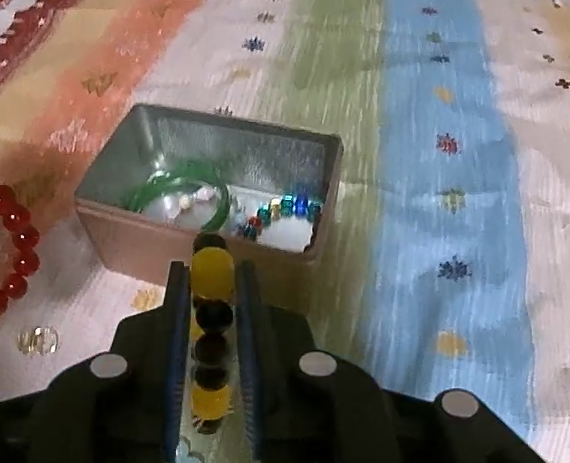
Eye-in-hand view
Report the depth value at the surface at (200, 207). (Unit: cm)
32.3 cm.
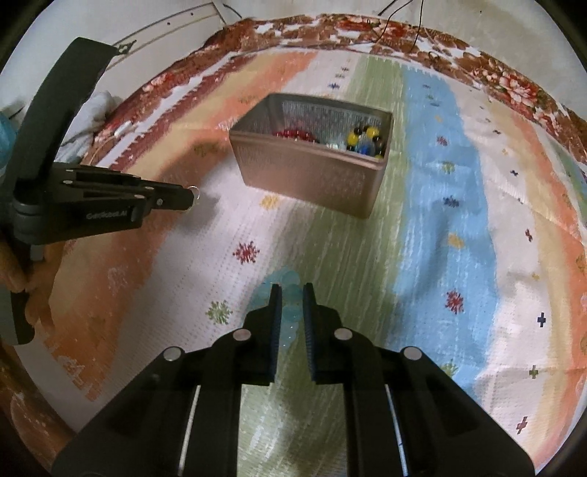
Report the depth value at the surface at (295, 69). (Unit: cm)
39.8 cm.
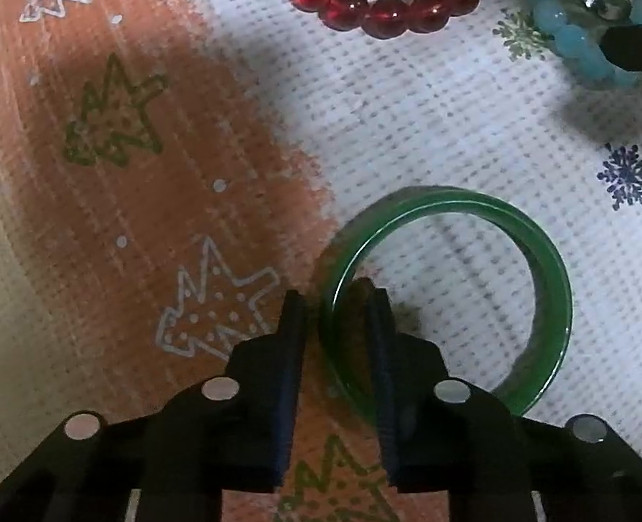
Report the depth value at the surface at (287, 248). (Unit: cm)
12.7 cm.
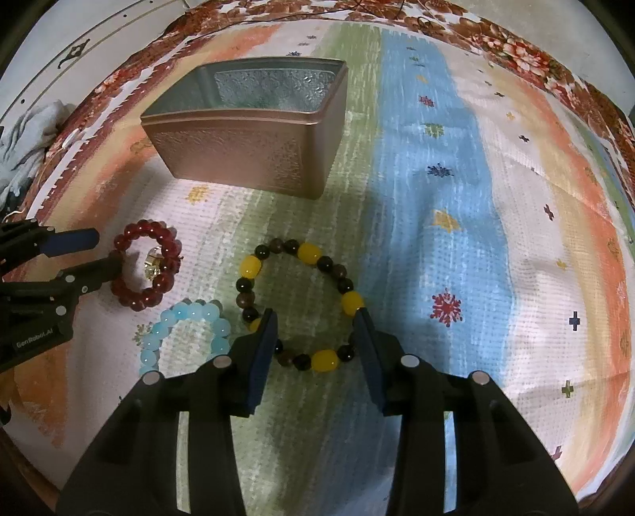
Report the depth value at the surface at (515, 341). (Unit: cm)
11.7 cm.
